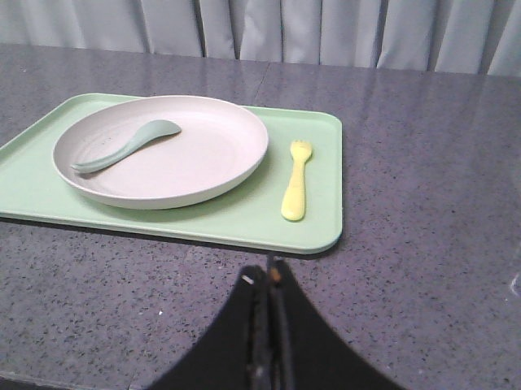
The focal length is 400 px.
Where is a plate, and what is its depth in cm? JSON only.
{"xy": [187, 168], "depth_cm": 44.1}
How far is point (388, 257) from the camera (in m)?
0.34
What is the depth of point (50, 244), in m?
0.35
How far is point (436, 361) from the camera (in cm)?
26.1
